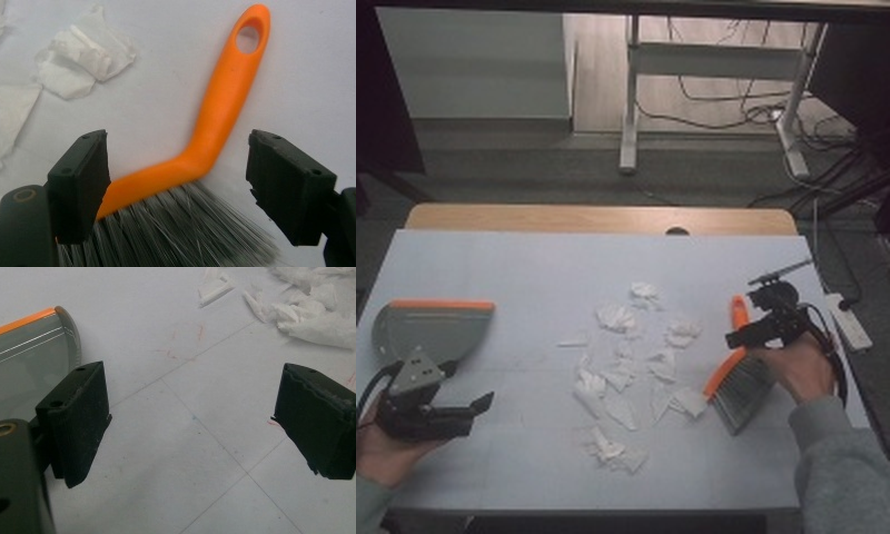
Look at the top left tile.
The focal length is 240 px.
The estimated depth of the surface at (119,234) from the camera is 5.5 in.
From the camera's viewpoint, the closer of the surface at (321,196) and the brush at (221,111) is the surface at (321,196).
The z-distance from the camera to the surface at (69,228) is 2.7 in.
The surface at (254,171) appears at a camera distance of 3.9 in.
